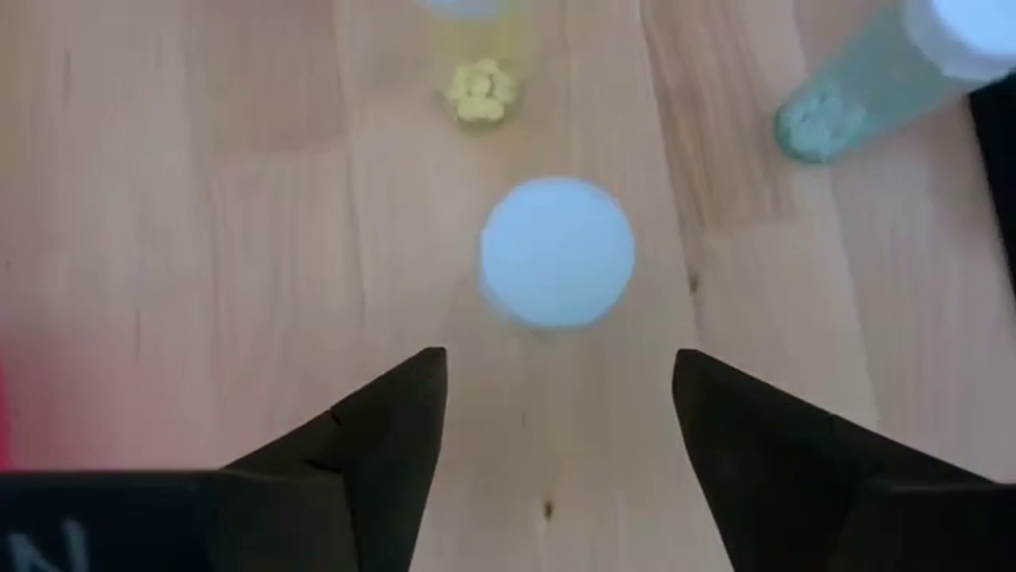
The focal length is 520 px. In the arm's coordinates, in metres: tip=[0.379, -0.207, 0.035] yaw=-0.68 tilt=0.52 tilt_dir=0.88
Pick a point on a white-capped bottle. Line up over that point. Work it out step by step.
White-capped bottle: at (558, 253)
Where the gripper would land: (547, 381)
Offset right in the picture ≈ -0.003 m
Offset up in the picture ≈ 0.021 m
Picture right, in the arm's axes = (cos(yaw), sin(yaw)) = (cos(-0.68), sin(-0.68)) = (0.778, -0.629)
Picture up, in the arm's axes = (-sin(yaw), cos(yaw)) = (0.629, 0.778)
Move = offset right × picture right + offset up × picture up = -0.003 × (0.778, -0.629) + 0.021 × (0.629, 0.778) = (0.011, 0.018) m
Target = tip + move = (0.379, -0.207) + (0.011, 0.018) = (0.390, -0.189) m
Distance to move = √(0.011² + 0.018²) = 0.021 m
Lined up before the move (within 0.02 m)? 0.021 ≥ 0.02, so no
